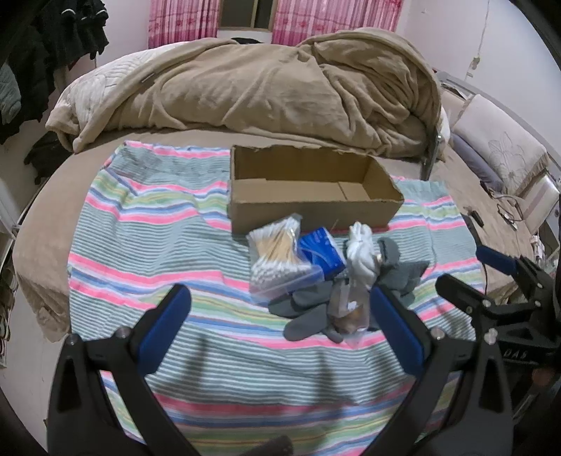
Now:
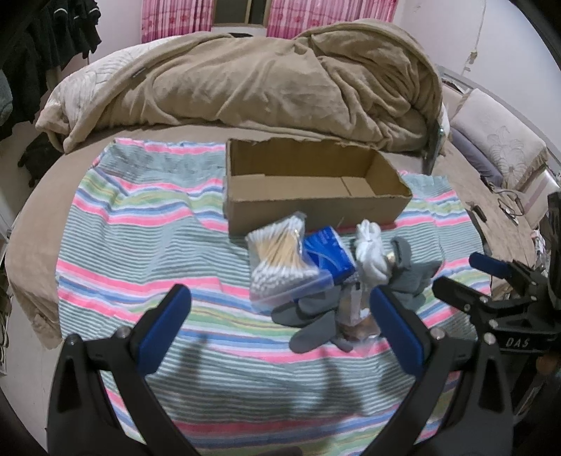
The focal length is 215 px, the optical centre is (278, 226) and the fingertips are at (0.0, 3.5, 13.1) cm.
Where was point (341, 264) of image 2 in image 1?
[332, 261]
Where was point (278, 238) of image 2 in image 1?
[276, 237]
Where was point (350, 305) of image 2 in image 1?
[339, 298]
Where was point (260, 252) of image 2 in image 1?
[259, 249]
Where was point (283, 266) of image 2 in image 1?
[279, 261]
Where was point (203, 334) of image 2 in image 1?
[206, 320]
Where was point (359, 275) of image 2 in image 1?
[349, 271]
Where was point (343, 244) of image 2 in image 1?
[335, 244]
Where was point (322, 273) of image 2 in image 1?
[314, 268]
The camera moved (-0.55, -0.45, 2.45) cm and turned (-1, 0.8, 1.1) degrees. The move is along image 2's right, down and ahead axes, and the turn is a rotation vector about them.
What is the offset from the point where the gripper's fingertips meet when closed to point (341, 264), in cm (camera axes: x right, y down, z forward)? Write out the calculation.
Same point in image 1: (332, 261)
Lens distortion: small
Corrected for the turn = (332, 261) rotated by (1, -0.8, -1.1) degrees = (329, 256)
Parallax in x = 329 − 341 = -12 px
Pixels from centre = 329 − 278 = 51 px
Depth = (focal length × move right − pixels from centre × move ahead) ÷ parallax = (215 × (-0.55) − 51 × 2.45) ÷ (-12) = (-118.25 − 124.95) ÷ (-12) = -243.2 ÷ (-12) = 20.3 cm
Right of the camera ≈ 6.1 cm
Down from the camera ≈ 3.7 cm
Offset = (right, down, depth) − fingertips = (6.1, 3.7, 20.3) − (0.0, 3.5, 13.1) = (6.1, 0.2, 7.2) cm
Between the fingers? no
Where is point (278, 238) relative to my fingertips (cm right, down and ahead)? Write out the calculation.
Same point in image 1: (276, 237)
Lens distortion: small
Corrected for the turn = (276, 237) rotated by (1, -0.8, -1.1) degrees = (273, 233)
Parallax in x = 273 − 278 = -5 px, too small to triangulate
Depth ≈ 21.7 cm
Right of the camera = (x − centre x) × depth ÷ focal length = (278 − 278) × 21.7 ÷ 215 = 0.0 cm
Down from the camera = (y − centre y) × depth ÷ focal length = (238 − 226) × 21.7 ÷ 215 = 1.2 cm
Offset = (right, down, depth) − fingertips = (0.0, 1.2, 21.7) − (0.0, 3.5, 13.1) = (0.0, -2.3, 8.6) cm
Between the fingers? no
